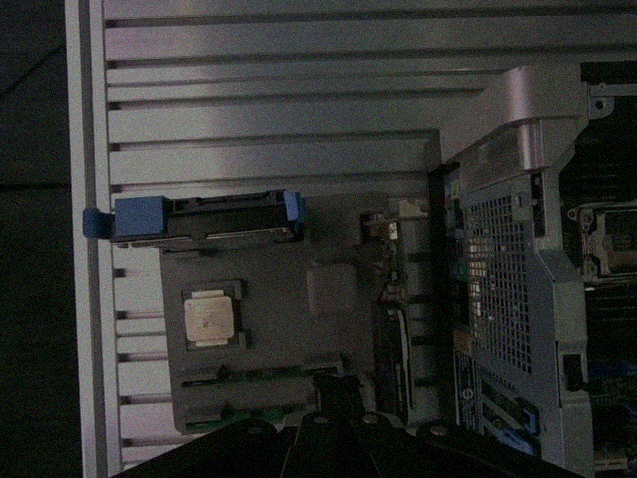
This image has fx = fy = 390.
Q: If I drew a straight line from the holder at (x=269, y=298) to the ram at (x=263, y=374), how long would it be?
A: 6.8 cm
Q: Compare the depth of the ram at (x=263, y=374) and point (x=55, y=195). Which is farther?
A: point (x=55, y=195)
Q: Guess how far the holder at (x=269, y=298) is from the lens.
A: 36.3 cm
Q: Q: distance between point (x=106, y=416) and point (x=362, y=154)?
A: 34.8 cm
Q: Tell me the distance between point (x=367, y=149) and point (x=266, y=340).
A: 20.4 cm
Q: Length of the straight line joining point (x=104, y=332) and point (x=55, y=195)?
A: 107.8 cm
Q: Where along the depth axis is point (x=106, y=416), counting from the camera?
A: 36.6 cm
